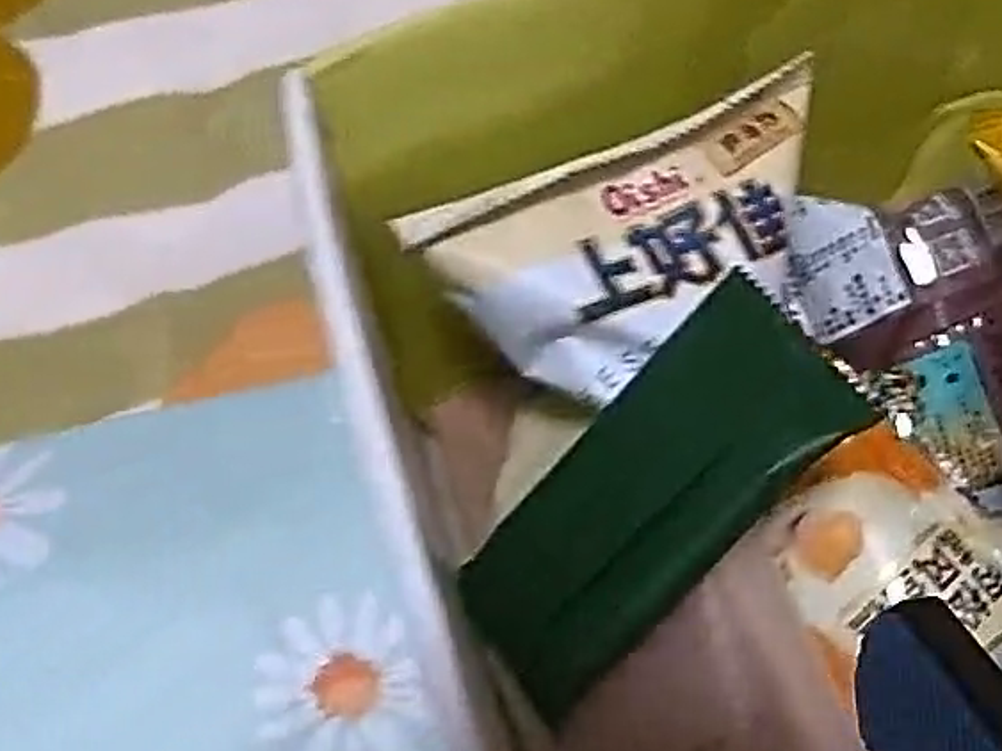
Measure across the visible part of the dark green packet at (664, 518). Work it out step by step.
Actual size ≈ 4.2 cm
Edges: (583, 433), (712, 568)
Apparent size = √((712 − 583)² + (568 − 433)²) = 187 px
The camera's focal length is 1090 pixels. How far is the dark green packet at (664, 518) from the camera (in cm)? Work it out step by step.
Distance = focal length × actual size ÷ apparent size = 1090 × 4.2 ÷ 187 = 24.5 cm
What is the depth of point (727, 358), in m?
0.233
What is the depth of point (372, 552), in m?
0.340
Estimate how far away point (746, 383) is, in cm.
23.0
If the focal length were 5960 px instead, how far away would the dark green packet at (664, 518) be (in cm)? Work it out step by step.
Distance = focal length × actual size ÷ apparent size = 5960 × 4.2 ÷ 187 = 133.9 cm
